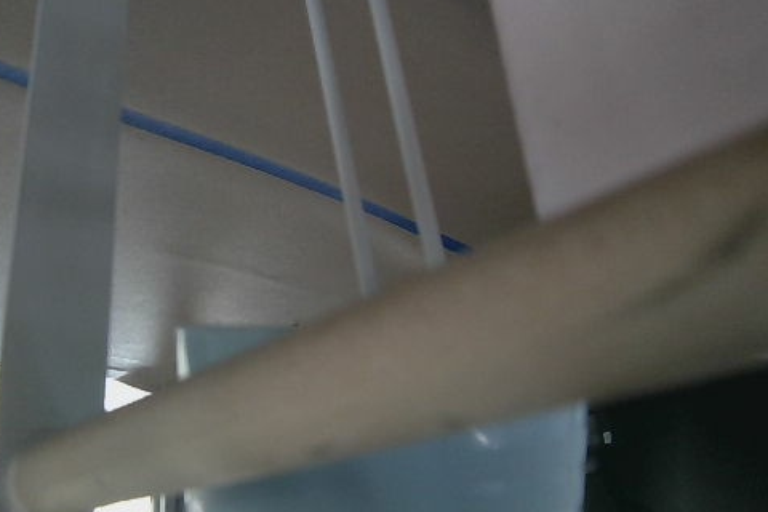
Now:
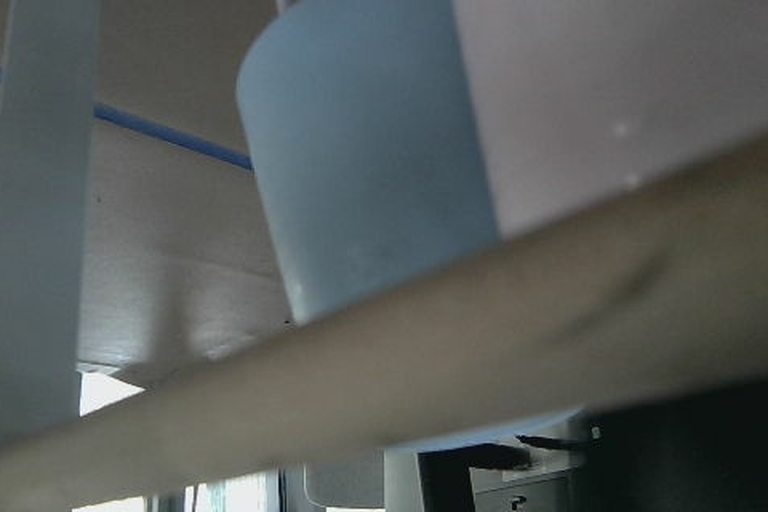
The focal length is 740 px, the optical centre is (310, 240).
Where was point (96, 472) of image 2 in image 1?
[134, 464]
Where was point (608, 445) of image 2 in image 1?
[621, 448]
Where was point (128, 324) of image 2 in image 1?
[136, 326]
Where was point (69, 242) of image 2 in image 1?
[93, 237]
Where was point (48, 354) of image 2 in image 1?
[74, 349]
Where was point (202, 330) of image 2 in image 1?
hidden
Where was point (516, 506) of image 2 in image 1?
out of view
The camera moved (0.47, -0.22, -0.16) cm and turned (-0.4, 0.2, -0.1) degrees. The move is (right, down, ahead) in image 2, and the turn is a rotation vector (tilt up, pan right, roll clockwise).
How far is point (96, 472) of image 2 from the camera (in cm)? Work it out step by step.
Match in image 1: (134, 464)
Lens distortion: small
Corrected for the turn = (134, 464) rotated by (0.4, -0.2, 0.1) degrees = (131, 458)
Shift in x = 131 - 96 = 35 px
Pixels from centre = 131 - 310 = -179 px
Depth = (focal length · move right - pixels from centre · move ahead) / shift = (740 · 0.47 - (-179) · (-0.16)) / 35 = (347.8 - 28.64) / 35 = 319.16 / 35 = 9.1 cm
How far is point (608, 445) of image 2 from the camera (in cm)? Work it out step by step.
Match in image 1: (621, 448)
Lens distortion: small
Corrected for the turn = (621, 448) rotated by (0.4, -0.2, 0.1) degrees = (617, 443)
Shift in x = 617 - 608 = 9 px, too small to triangulate
Estimated depth ≈ 51.6 cm
